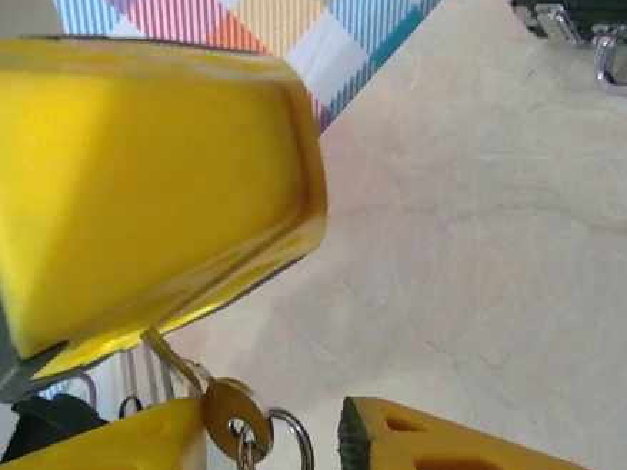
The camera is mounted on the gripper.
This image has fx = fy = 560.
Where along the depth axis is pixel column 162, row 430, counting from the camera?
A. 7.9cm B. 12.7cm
A.

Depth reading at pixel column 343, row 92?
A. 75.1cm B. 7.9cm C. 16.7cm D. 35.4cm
A.

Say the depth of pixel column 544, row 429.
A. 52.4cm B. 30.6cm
B.

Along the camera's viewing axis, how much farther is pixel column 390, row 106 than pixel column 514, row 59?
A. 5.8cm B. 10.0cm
B.

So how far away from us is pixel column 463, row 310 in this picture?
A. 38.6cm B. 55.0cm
A.

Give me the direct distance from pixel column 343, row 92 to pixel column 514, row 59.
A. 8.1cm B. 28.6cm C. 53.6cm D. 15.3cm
B.

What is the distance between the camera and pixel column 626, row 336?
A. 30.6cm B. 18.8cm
A.

